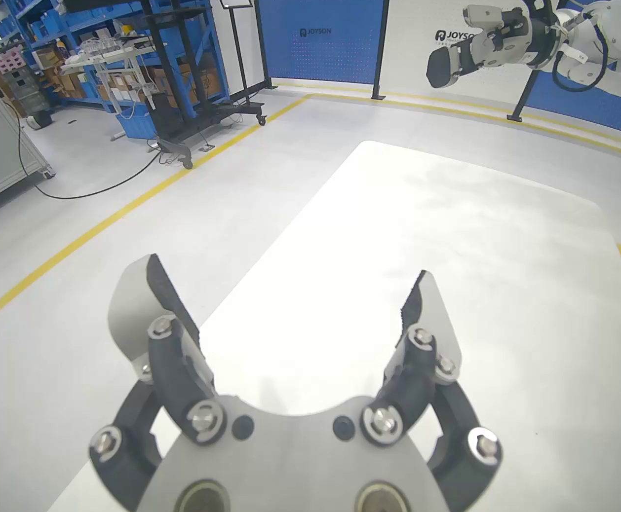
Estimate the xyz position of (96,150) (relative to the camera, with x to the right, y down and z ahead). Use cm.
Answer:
(-222.1, -110.0, 223.1)

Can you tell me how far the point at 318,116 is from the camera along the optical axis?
8.237 feet

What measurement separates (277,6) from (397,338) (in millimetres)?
3794

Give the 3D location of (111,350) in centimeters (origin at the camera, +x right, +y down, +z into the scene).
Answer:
(-83.5, 39.9, 90.3)

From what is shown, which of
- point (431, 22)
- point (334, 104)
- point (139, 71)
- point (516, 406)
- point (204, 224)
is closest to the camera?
point (516, 406)

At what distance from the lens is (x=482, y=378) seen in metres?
0.280

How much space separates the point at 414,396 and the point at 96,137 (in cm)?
373.7

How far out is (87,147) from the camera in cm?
230.2

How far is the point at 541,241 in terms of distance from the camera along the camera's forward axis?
43.7 cm

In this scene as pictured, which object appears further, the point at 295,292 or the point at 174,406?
the point at 295,292

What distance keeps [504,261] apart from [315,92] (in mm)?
3467

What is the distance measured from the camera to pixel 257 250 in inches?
49.62

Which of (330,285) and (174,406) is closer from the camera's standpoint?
(174,406)

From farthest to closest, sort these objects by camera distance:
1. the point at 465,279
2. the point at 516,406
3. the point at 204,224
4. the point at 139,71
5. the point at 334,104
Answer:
the point at 334,104 → the point at 139,71 → the point at 204,224 → the point at 465,279 → the point at 516,406

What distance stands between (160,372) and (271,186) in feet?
5.597

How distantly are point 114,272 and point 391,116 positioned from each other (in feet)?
8.954

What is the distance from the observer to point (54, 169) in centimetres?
202.5

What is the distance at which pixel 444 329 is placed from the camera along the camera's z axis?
9.3cm

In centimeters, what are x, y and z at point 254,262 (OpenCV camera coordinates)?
(-29.0, 3.5, 121.0)

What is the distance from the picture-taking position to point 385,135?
2.153 m

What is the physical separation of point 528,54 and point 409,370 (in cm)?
46.1

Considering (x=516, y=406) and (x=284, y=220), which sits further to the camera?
(x=284, y=220)

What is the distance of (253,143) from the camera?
2131 millimetres
